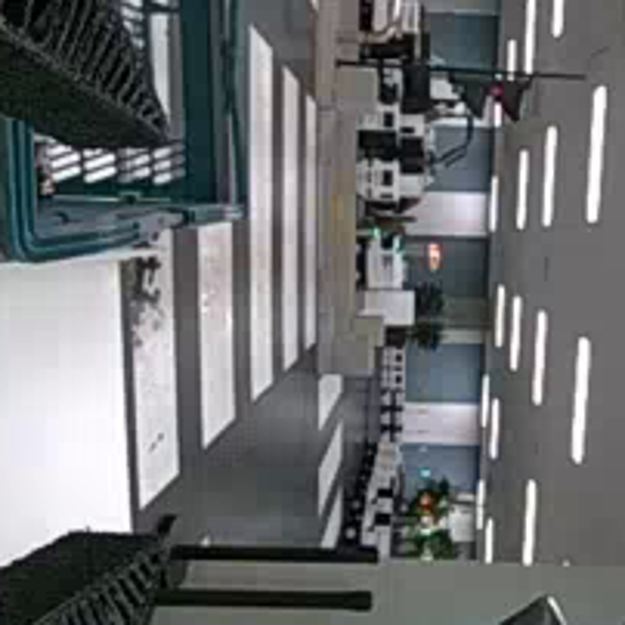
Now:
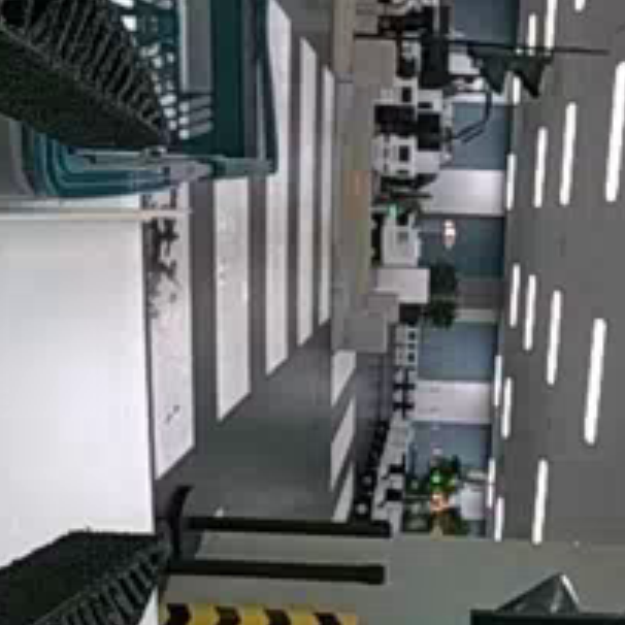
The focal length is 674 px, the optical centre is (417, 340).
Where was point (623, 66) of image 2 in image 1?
[600, 90]
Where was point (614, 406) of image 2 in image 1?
[600, 425]
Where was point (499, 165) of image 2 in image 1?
[482, 187]
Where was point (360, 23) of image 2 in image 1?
[342, 50]
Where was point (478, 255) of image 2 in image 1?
[463, 276]
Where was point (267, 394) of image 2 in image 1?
[253, 419]
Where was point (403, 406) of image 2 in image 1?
[391, 429]
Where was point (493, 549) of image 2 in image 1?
[481, 572]
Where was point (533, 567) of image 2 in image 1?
[521, 590]
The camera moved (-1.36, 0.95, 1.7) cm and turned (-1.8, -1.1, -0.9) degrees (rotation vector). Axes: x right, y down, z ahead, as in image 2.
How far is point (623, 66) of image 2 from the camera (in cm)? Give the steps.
Match in image 1: (600, 90)
Lens distortion: small
Corrected for the turn = (600, 90) rotated by (1.8, 1.1, 0.9) degrees = (620, 67)
Parallax in x = 620 - 623 = -3 px, too small to triangulate
Depth by eye ≈ 609.2 cm
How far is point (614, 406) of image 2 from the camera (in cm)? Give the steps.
Match in image 1: (600, 425)
Lens distortion: small
Corrected for the turn = (600, 425) rotated by (1.8, 1.1, 0.9) degrees = (612, 407)
Parallax in x = 612 - 614 = -2 px, too small to triangulate
Depth by eye ≈ 596.0 cm
